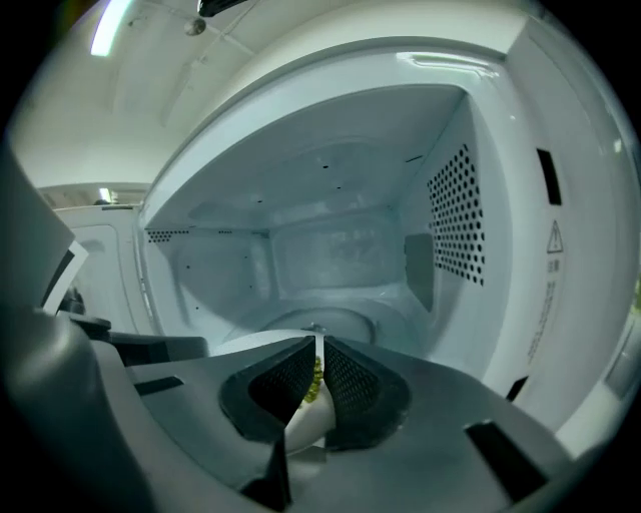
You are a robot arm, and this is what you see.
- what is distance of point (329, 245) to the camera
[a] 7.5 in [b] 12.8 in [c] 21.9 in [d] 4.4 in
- [b] 12.8 in
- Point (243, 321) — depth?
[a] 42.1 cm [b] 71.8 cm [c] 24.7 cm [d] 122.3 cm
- [c] 24.7 cm
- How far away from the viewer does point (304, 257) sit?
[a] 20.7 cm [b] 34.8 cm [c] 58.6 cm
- [b] 34.8 cm
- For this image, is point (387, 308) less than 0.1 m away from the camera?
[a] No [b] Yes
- [a] No
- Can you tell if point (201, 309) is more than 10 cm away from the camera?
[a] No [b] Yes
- [b] Yes
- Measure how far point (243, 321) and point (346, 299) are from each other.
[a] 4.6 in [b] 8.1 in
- [b] 8.1 in
